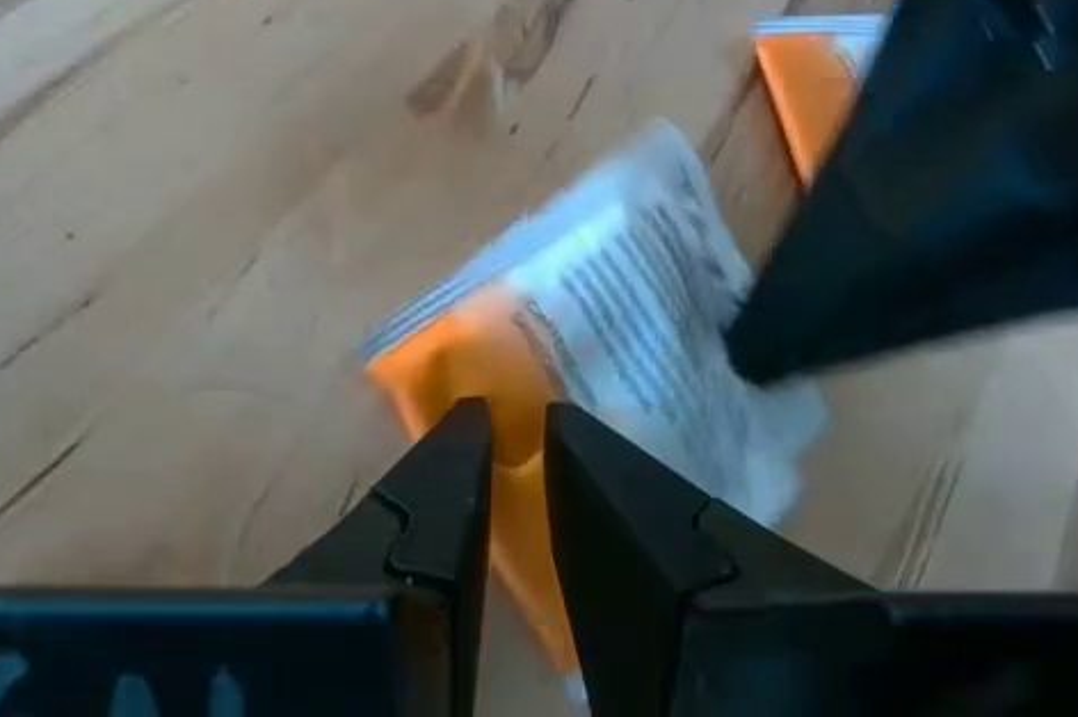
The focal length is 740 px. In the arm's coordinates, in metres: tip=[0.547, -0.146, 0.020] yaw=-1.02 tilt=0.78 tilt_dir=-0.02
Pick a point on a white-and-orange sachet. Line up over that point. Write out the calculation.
White-and-orange sachet: at (604, 361)
Spot straight below the gripper: (517, 442)
Error right in the image ≈ 0.014 m
Error up in the image ≈ 0.013 m
Image right, in the arm's axes = (cos(yaw), sin(yaw)) = (cos(-1.02), sin(-1.02)) = (0.523, -0.852)
Image up, in the arm's axes = (-sin(yaw), cos(yaw)) = (0.852, 0.523)
Move = error right * image right + error up * image up = 0.014 * (0.523, -0.852) + 0.013 * (0.852, 0.523) = (0.018, -0.005) m
Goal = tip + move = (0.547, -0.146) + (0.018, -0.005) = (0.565, -0.151) m
Length of the move = sqrt(0.018^2 + (-0.005)^2) = 0.019 m
Lined up before moving (within 0.02 m)? 0.019 < 0.02, so yes
